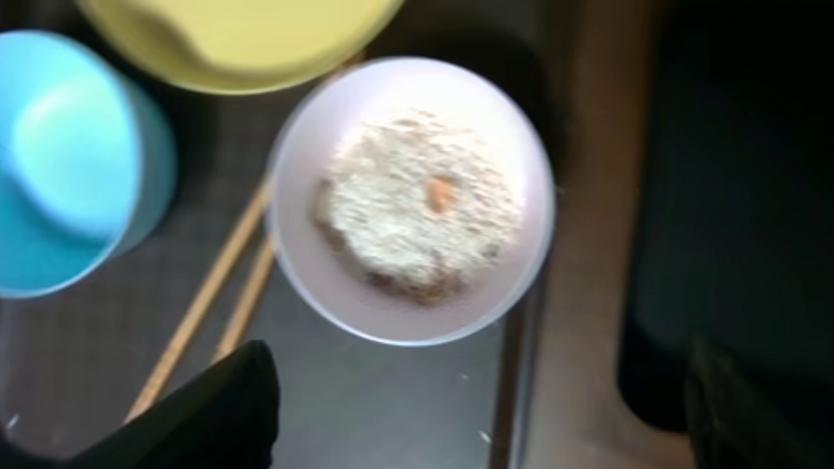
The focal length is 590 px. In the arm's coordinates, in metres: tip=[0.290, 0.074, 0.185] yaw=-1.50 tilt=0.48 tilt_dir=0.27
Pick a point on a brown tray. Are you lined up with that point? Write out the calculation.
Brown tray: at (400, 420)
Going straight down, the gripper lands at: (508, 272)
Error right in the picture ≈ -0.056 m
Error up in the picture ≈ -0.080 m
Picture right, in the arm's axes = (cos(yaw), sin(yaw)) = (cos(-1.50), sin(-1.50)) = (0.071, -0.997)
Picture up, in the arm's axes = (-sin(yaw), cos(yaw)) = (0.997, 0.071)
Move = error right × picture right + error up × picture up = -0.056 × (0.071, -0.997) + (-0.080) × (0.997, 0.071) = (-0.084, 0.050) m
Goal = tip + move = (0.290, 0.074) + (-0.084, 0.050) = (0.206, 0.124) m
Distance to move = √((-0.084)² + 0.050²) = 0.098 m
Lined up (within 0.02 m)? 0.098 ≥ 0.02, so no
